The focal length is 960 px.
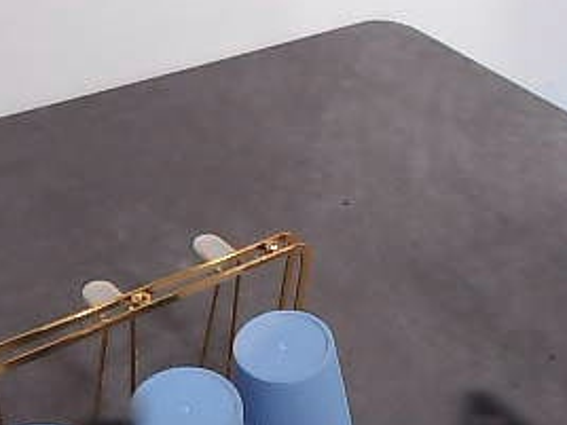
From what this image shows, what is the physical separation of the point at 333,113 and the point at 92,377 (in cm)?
47.6

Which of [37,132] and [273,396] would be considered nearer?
[273,396]

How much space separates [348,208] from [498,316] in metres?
0.18

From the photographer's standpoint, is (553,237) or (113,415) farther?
(553,237)

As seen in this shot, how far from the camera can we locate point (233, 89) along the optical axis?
3.525ft

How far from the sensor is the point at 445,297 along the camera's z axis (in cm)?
82.7

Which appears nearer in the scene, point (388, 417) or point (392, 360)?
point (388, 417)

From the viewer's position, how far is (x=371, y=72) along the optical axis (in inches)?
45.57

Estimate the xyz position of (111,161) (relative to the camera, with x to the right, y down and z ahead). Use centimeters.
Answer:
(-16.5, -4.9, 92.4)

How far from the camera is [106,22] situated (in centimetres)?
99.4

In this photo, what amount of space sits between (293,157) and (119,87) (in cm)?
21.4

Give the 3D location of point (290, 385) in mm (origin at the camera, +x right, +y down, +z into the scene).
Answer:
(4, 92, 511)

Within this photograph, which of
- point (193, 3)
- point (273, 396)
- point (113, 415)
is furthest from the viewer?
point (193, 3)

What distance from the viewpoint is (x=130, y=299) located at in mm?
506

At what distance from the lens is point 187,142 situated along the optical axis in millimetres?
972

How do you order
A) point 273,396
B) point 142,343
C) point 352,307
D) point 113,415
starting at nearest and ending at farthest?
1. point 273,396
2. point 113,415
3. point 142,343
4. point 352,307

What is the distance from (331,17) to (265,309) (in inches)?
22.48

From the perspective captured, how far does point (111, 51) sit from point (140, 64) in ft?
0.15

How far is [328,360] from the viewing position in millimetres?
526

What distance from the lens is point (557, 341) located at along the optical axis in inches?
31.46

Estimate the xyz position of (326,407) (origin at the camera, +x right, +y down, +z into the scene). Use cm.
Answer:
(2.4, 10.7, 52.9)

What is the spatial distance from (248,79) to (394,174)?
0.754ft

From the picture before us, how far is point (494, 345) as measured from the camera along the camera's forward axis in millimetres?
783
